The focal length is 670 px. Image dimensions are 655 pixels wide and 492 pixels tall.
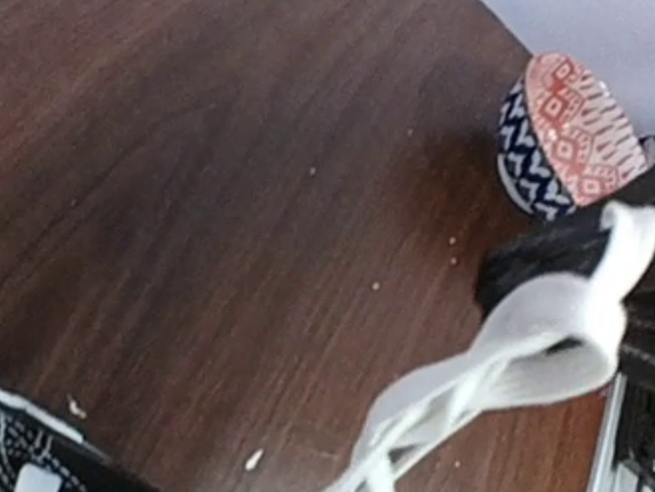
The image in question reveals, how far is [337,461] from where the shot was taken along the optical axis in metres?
0.259

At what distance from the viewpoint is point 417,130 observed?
14.17 inches

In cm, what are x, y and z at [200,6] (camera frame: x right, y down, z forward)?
(-6.2, -11.6, 30.7)

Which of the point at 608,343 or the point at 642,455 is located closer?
the point at 608,343

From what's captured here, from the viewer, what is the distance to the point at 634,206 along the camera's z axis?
0.124m

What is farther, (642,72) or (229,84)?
(642,72)

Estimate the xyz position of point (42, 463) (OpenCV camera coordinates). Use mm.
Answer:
(-79, 58, 166)

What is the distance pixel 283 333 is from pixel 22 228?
110 millimetres

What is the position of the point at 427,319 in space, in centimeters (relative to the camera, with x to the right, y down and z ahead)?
(4.7, 3.5, 31.3)

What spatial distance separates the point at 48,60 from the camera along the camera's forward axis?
25.2 cm

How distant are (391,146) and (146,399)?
185 mm

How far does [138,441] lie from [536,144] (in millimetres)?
233

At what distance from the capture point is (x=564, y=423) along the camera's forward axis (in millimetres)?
342

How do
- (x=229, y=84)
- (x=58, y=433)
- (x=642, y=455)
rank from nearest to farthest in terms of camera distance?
(x=58, y=433) < (x=229, y=84) < (x=642, y=455)

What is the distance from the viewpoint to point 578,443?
0.343 meters

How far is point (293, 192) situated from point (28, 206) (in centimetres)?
11.7

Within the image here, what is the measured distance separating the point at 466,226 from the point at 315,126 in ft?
0.327

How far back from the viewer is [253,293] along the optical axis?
0.875 feet

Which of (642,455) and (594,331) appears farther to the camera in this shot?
(642,455)

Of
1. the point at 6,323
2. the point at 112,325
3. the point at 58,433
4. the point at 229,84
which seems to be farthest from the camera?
the point at 229,84

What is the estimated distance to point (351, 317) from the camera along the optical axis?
0.289m

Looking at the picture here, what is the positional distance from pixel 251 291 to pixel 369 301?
2.30 inches

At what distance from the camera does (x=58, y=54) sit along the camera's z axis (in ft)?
0.840
